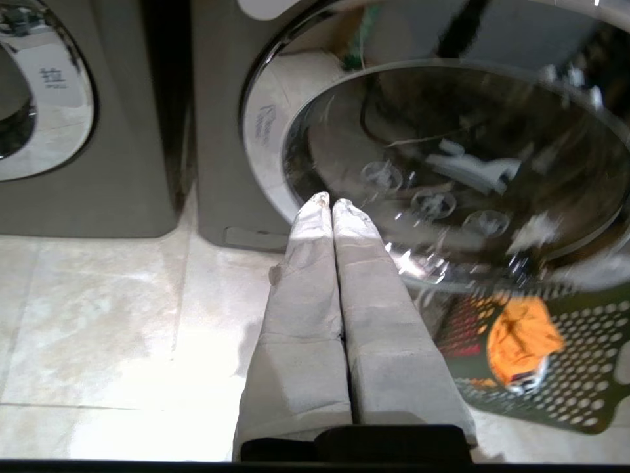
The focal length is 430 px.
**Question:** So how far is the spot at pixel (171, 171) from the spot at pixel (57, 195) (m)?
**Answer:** 0.216m

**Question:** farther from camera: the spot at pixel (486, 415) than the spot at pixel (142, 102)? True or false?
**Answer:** True

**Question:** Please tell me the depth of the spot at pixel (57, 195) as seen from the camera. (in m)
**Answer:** 0.780m

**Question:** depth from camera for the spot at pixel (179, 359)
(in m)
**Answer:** 0.961m

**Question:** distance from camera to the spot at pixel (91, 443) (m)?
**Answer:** 0.862m

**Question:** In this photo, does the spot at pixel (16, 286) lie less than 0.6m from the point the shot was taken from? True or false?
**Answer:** False

